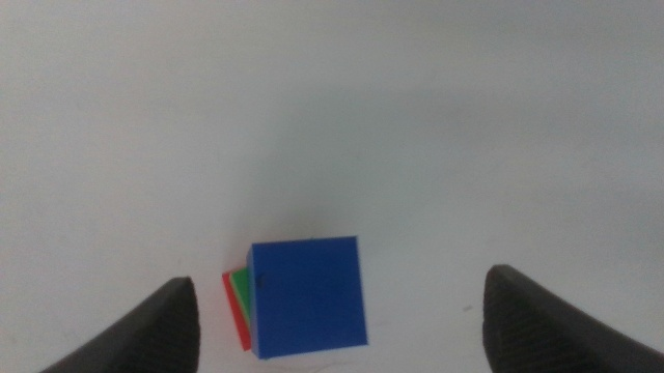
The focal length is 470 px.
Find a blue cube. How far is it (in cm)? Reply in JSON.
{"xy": [309, 295], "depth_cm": 21.9}
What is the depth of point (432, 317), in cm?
37.8
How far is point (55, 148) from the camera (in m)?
0.356
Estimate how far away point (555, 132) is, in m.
0.451
